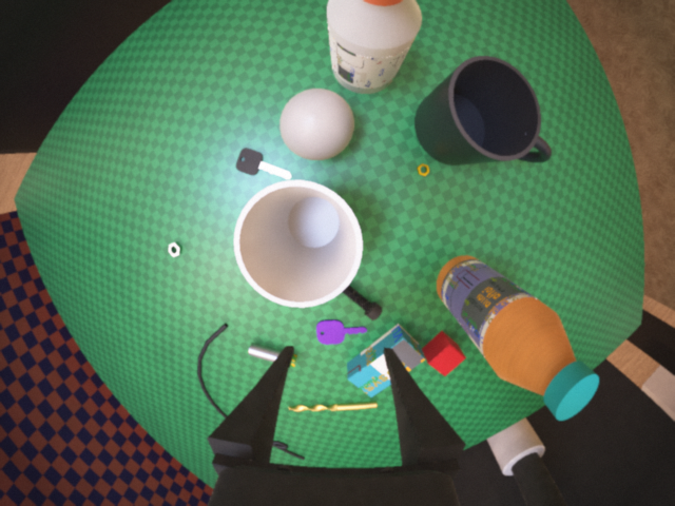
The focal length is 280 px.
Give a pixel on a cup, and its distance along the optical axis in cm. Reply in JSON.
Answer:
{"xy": [297, 244], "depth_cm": 24.3}

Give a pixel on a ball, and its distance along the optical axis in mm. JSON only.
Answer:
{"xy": [316, 124], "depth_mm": 172}

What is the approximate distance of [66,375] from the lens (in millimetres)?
287

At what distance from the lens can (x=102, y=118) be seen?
21.7 centimetres

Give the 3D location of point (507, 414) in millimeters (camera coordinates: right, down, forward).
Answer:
(250, 237, 309)

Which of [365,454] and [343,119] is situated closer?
[343,119]

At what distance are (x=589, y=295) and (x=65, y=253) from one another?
712mm

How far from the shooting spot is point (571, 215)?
0.775ft

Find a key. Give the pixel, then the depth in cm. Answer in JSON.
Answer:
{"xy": [334, 331], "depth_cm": 26.9}

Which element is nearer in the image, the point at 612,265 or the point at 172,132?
the point at 172,132

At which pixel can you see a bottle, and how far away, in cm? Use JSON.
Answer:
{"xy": [517, 334], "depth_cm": 13.0}

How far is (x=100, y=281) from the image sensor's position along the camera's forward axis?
0.27m

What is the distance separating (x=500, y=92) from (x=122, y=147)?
1.194 ft

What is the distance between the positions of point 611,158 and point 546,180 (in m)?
0.13

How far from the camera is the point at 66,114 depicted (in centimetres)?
21.2

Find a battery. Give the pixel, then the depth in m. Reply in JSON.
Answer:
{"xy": [267, 353], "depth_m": 0.267}

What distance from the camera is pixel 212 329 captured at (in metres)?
0.28

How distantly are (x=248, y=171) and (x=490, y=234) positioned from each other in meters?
0.23

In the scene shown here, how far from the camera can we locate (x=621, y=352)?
105.0 centimetres

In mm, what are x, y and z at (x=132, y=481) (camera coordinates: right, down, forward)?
(-368, 410, 283)

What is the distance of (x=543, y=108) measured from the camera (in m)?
0.21

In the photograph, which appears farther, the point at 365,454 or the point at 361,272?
the point at 365,454

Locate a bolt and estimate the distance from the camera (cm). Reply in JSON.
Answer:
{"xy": [364, 303], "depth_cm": 25.2}
